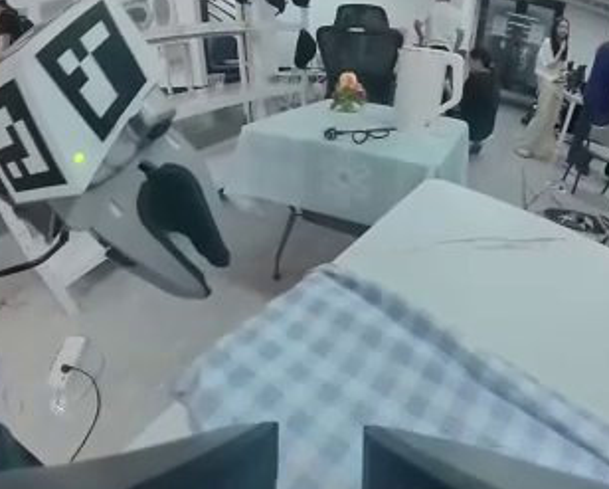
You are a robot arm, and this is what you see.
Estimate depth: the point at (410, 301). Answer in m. It's roughly 0.205 m from the lens.
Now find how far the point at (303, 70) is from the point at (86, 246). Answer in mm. Approximately 1804 mm.
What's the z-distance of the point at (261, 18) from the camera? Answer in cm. Around 189.8 cm.
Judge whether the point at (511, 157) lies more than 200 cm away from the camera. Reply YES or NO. YES
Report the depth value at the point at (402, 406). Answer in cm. The camera is 14.0 cm from the point at (402, 406).
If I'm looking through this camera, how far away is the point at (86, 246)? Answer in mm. I'd say 1287 mm.
